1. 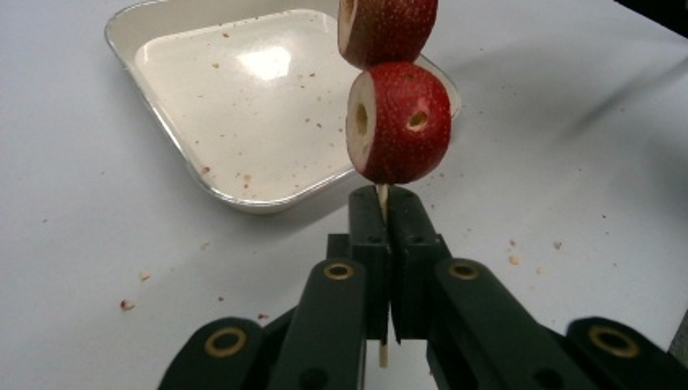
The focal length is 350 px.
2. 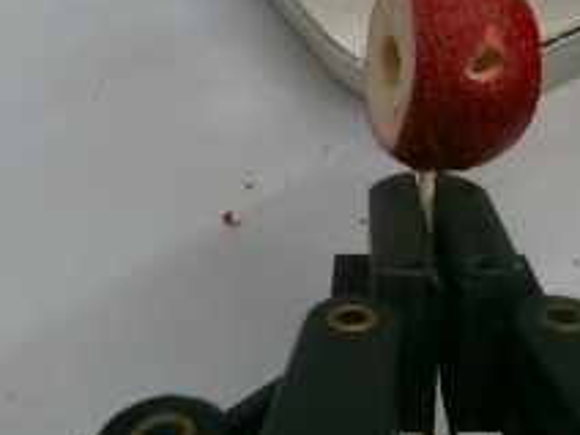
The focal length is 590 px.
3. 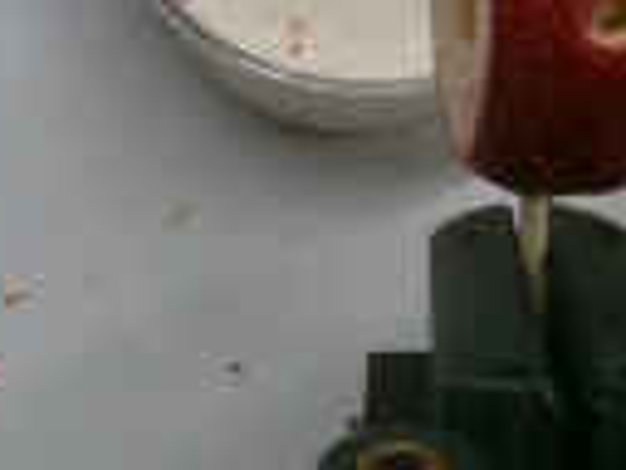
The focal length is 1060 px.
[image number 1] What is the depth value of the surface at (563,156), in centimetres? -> around 21.3 cm
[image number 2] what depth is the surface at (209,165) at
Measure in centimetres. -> around 14.6 cm
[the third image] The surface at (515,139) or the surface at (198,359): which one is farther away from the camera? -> the surface at (198,359)
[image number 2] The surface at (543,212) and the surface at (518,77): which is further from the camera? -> the surface at (543,212)
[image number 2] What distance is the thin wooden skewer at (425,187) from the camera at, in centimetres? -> around 9.2 cm
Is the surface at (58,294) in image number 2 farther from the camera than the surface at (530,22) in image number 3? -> yes
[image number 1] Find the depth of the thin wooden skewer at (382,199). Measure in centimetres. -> around 9.5 cm
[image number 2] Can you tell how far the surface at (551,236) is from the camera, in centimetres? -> around 14.5 cm
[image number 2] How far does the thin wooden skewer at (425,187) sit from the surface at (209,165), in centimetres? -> around 6.8 cm
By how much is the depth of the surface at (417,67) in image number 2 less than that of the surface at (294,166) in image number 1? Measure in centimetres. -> 9.2 cm
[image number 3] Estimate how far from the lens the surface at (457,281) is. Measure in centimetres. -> around 8.9 cm
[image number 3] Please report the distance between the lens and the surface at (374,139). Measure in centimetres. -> around 15.1 cm
